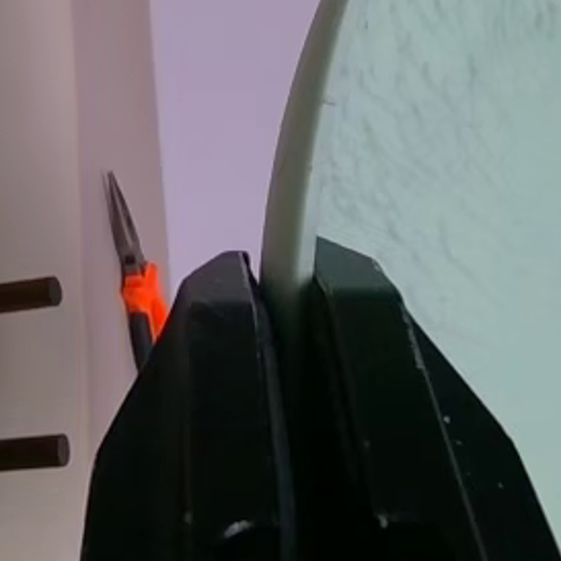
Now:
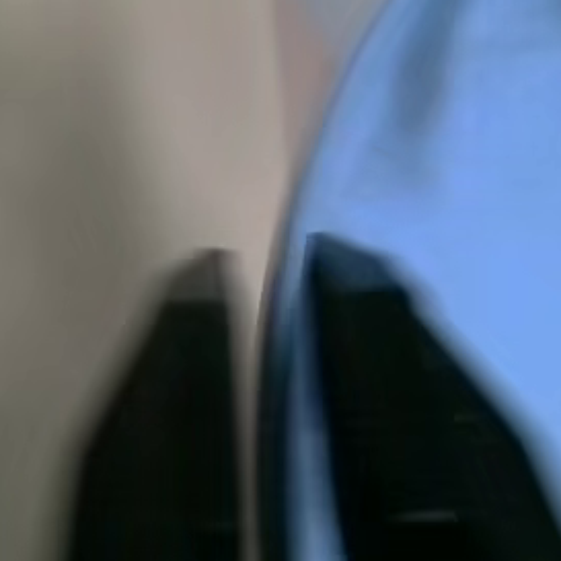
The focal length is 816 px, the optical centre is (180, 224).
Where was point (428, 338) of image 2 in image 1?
on the gripper
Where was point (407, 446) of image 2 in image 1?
on the gripper
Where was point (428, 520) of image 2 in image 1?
on the gripper
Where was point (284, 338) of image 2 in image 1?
on the gripper
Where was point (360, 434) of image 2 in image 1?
on the gripper
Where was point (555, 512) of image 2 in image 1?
on the gripper
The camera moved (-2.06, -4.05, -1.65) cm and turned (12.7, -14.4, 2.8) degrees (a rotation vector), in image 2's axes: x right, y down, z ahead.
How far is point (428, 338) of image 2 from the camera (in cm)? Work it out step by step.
In image 1: it moves with the camera, so can't triangulate
Depth ≈ 7.5 cm
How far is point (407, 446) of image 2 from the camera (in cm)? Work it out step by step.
In image 1: it moves with the camera, so can't triangulate
Depth ≈ 6.7 cm
